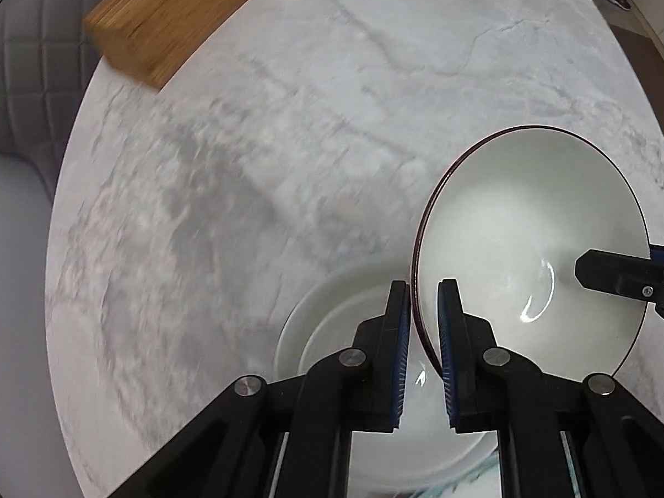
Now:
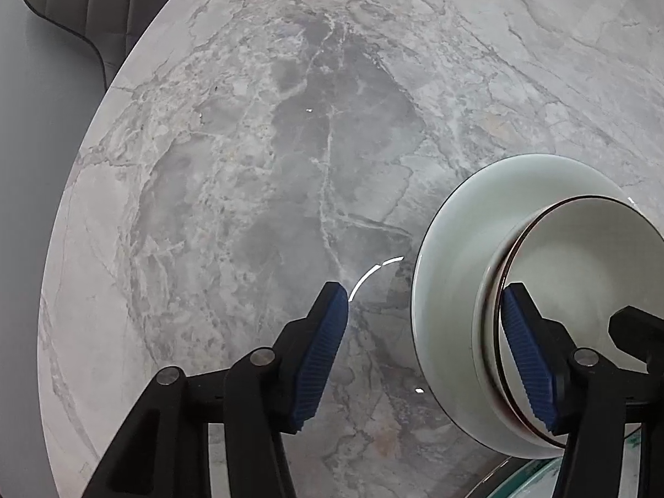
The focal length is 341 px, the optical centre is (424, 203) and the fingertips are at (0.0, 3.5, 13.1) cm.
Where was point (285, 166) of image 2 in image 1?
[190, 289]
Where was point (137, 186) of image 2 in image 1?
[96, 319]
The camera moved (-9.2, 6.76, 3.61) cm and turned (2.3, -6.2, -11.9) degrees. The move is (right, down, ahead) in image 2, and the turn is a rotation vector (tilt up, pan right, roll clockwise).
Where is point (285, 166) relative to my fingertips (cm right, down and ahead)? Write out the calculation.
Match in image 1: (190, 289)
Lens distortion: too large to triangulate
Depth ≈ 22.0 cm
Right of the camera ≈ -9.6 cm
Down from the camera ≈ -2.6 cm
From the fingertips = (right, down, depth) - fingertips = (-9.6, -2.6, 22.0) - (0.0, 3.5, 13.1) = (-9.6, -6.1, 8.9) cm
Between the fingers? no
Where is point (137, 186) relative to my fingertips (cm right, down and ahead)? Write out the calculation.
Match in image 1: (96, 319)
Lens distortion: too large to triangulate
Depth ≈ 19.0 cm
Right of the camera ≈ -21.8 cm
Down from the camera ≈ -1.3 cm
From the fingertips = (right, down, depth) - fingertips = (-21.8, -1.3, 19.0) - (0.0, 3.5, 13.1) = (-21.8, -4.8, 5.9) cm
Between the fingers? no
